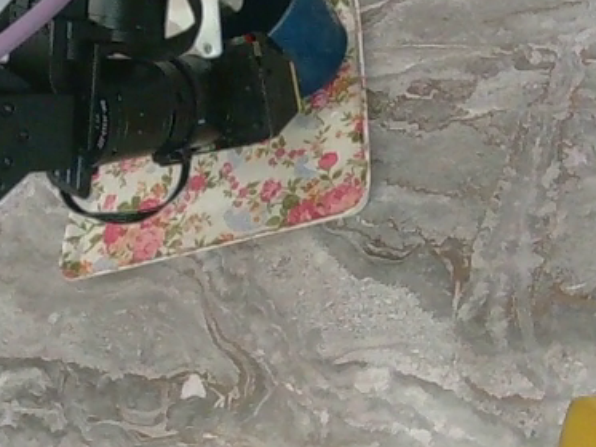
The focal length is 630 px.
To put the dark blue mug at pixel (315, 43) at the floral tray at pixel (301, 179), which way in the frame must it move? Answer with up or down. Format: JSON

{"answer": "down"}

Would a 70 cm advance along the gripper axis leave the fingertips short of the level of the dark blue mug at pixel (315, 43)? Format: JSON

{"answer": false}

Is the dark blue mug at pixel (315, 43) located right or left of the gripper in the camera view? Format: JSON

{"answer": "right"}

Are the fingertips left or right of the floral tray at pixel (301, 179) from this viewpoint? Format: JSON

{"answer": "left"}

